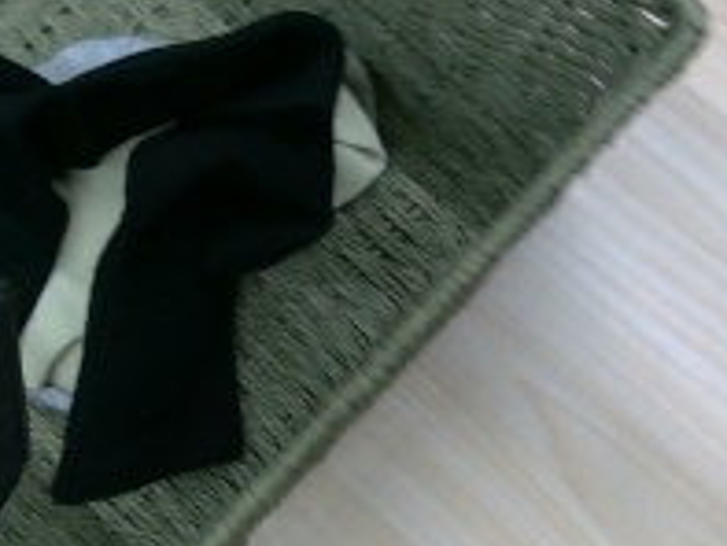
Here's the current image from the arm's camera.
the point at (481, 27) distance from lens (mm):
264
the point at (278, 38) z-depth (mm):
243
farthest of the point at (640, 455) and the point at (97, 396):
point at (640, 455)
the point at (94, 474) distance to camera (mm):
243
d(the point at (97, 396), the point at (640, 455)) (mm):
190
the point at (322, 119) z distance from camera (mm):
258
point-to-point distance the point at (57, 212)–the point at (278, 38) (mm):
96
